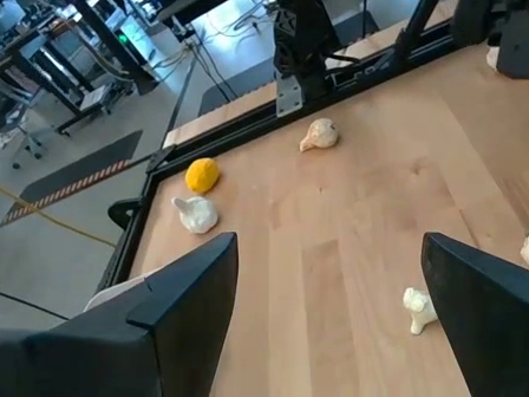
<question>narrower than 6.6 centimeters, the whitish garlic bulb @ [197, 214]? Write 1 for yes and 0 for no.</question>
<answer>1</answer>
